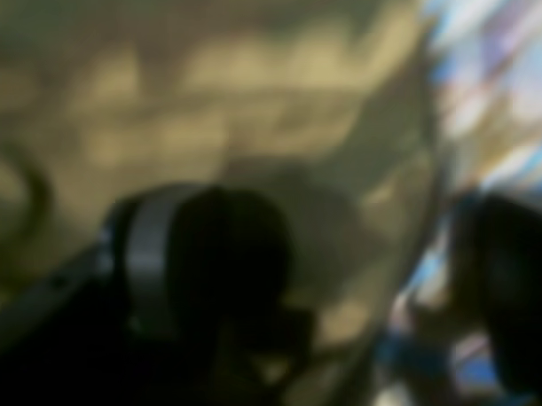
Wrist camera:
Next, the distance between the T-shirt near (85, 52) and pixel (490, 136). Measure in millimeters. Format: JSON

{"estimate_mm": 99}

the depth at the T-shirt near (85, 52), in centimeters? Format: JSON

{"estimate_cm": 12.3}

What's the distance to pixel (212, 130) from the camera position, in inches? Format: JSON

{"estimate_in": 4.6}

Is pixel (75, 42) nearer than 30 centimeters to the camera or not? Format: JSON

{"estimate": true}

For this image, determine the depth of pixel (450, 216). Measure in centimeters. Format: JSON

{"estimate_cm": 10.6}

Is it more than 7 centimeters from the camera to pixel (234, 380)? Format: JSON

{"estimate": true}

